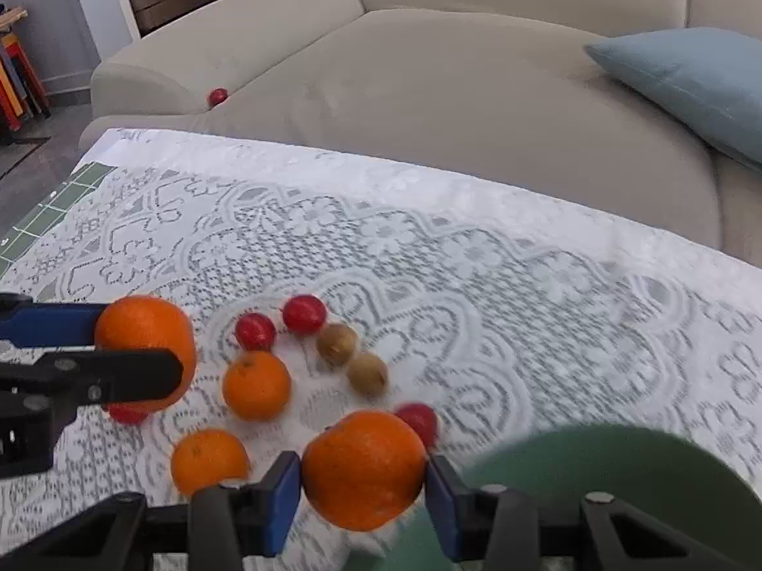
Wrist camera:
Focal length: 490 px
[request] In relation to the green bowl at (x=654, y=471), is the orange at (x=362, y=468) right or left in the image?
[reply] Left
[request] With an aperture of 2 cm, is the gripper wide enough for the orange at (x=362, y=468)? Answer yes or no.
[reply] No
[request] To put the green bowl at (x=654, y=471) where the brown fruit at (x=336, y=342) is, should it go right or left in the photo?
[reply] Left
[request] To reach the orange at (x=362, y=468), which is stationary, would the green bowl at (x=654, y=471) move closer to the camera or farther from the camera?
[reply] Closer
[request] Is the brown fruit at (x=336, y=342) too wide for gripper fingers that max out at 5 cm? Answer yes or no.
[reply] No
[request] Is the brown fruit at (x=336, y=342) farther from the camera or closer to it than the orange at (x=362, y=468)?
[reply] Farther
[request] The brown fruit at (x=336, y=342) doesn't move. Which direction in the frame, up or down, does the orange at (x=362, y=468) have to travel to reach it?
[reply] Up
